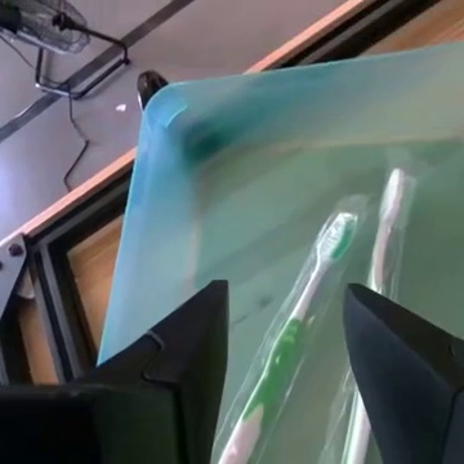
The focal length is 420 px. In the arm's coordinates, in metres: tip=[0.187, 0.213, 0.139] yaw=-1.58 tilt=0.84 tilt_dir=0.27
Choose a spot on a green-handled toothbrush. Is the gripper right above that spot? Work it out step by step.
Green-handled toothbrush: at (299, 316)
Where the gripper would land: (338, 371)
Offset right in the picture: about -0.017 m
Offset up in the picture: about 0.029 m
Picture right, in the arm's axes = (cos(yaw), sin(yaw)) = (cos(-1.58), sin(-1.58)) = (-0.009, -1.000)
Picture up, in the arm's axes = (-sin(yaw), cos(yaw)) = (1.000, -0.009)
Move = offset right * picture right + offset up * picture up = -0.017 * (-0.009, -1.000) + 0.029 * (1.000, -0.009) = (0.029, 0.017) m
Target = tip + move = (0.187, 0.213) + (0.029, 0.017) = (0.216, 0.230) m
Distance to move = sqrt(0.029^2 + 0.017^2) = 0.034 m
Lined up (within 0.02 m)? 0.034 >= 0.02, so no
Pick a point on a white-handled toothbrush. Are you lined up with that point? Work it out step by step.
White-handled toothbrush: at (380, 279)
Where the gripper would land: (338, 371)
Offset right in the picture: about 0.028 m
Offset up in the picture: about 0.046 m
Picture right, in the arm's axes = (cos(yaw), sin(yaw)) = (cos(-1.58), sin(-1.58)) = (-0.009, -1.000)
Picture up, in the arm's axes = (-sin(yaw), cos(yaw)) = (1.000, -0.009)
Move = offset right * picture right + offset up * picture up = 0.028 * (-0.009, -1.000) + 0.046 * (1.000, -0.009) = (0.046, -0.028) m
Target = tip + move = (0.187, 0.213) + (0.046, -0.028) = (0.233, 0.185) m
Distance to move = sqrt(0.046^2 + (-0.028)^2) = 0.054 m
Lined up (within 0.02 m)? 0.054 >= 0.02, so no
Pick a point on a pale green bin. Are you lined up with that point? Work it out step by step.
Pale green bin: at (155, 258)
Where the gripper would land: (338, 371)
Offset right in the picture: about -0.103 m
Offset up in the picture: about 0.069 m
Picture right, in the arm's axes = (cos(yaw), sin(yaw)) = (cos(-1.58), sin(-1.58)) = (-0.009, -1.000)
Picture up, in the arm's axes = (-sin(yaw), cos(yaw)) = (1.000, -0.009)
Move = offset right * picture right + offset up * picture up = -0.103 * (-0.009, -1.000) + 0.069 * (1.000, -0.009) = (0.070, 0.102) m
Target = tip + move = (0.187, 0.213) + (0.070, 0.102) = (0.257, 0.315) m
Distance to move = sqrt(0.070^2 + 0.102^2) = 0.124 m
Lined up (within 0.02 m)? 0.124 >= 0.02, so no
